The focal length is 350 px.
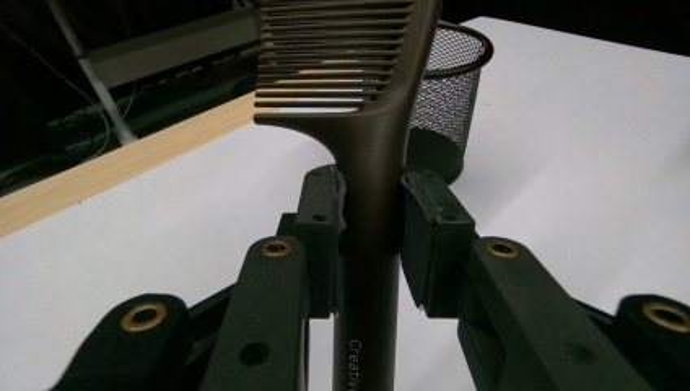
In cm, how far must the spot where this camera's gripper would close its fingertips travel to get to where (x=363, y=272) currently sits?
2.0

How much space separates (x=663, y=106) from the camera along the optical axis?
1.136 feet

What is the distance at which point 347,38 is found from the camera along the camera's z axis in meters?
0.097

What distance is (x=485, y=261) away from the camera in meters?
0.068

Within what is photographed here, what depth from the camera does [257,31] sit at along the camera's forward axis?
67.49 inches

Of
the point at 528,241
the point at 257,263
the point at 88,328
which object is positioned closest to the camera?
the point at 257,263

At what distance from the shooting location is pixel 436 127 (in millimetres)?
237

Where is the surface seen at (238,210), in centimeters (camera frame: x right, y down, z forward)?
(-8.2, 1.2, 27.0)

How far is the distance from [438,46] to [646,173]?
0.194 metres

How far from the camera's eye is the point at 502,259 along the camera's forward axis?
69 mm

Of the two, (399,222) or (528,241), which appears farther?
(528,241)

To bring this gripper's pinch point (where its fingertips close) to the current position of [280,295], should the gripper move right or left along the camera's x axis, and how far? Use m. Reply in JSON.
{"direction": "left", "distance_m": 0.021}

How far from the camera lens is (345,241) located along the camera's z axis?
99mm

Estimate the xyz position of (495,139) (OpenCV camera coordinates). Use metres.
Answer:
(0.137, -0.051, 0.320)

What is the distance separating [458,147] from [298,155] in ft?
0.452

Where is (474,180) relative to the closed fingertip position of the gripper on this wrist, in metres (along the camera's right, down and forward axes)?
(0.093, -0.020, 0.168)

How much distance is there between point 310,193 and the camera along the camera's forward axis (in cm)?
9.0

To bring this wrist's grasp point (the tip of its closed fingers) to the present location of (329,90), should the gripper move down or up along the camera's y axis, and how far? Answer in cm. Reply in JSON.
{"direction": "up", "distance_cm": 3.6}

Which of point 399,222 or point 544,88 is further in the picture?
point 544,88

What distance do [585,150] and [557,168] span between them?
0.039 meters

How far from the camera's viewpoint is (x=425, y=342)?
0.189 metres

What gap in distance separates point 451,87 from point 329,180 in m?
0.153

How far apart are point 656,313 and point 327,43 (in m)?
0.093

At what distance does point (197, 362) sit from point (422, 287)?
0.050 m

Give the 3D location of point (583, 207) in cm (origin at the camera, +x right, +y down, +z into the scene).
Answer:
(17.3, 0.9, 25.5)

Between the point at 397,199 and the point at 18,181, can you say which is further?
the point at 18,181

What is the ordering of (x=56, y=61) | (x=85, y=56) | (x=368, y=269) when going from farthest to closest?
(x=56, y=61) → (x=85, y=56) → (x=368, y=269)
